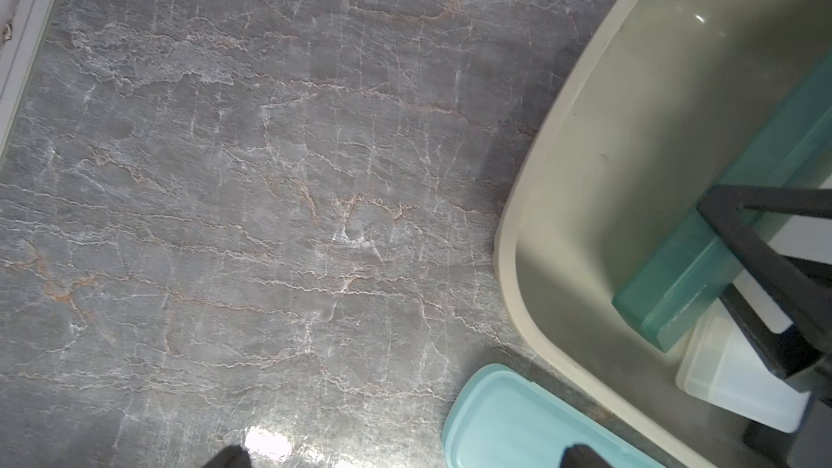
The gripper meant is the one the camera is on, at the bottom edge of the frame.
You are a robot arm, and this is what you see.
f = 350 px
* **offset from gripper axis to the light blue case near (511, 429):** Right 0.074 m, down 0.104 m
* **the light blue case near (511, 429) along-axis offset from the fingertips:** 0.097 m
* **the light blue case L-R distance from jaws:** Right 0.074 m
